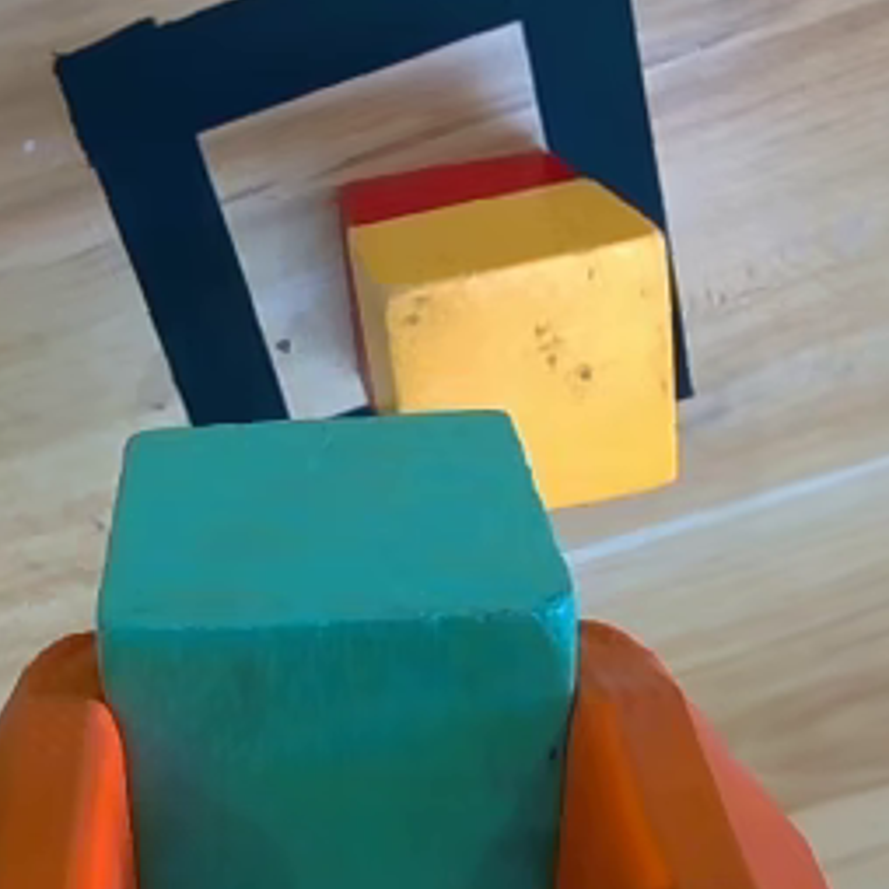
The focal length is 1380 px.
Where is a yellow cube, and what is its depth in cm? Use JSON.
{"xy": [519, 302], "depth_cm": 19.3}
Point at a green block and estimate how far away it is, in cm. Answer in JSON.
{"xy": [334, 607], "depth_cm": 12.4}
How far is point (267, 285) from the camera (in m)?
0.27
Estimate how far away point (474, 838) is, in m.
0.14
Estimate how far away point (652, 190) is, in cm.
26.5
